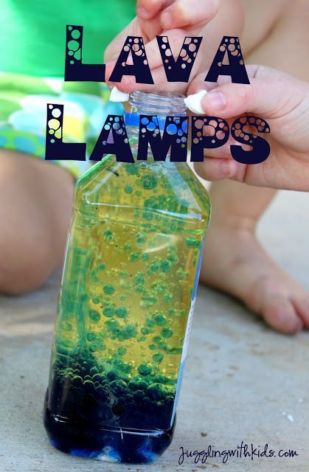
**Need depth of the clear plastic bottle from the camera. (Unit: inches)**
approximately 22.5 in

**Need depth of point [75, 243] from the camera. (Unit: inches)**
approximately 22.7 in

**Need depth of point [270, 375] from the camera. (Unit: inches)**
approximately 29.2 in

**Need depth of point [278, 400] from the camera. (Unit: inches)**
approximately 27.7 in

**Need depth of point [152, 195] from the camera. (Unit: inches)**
approximately 22.4 in

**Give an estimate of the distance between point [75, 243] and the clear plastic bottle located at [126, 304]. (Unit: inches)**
approximately 1.7 in

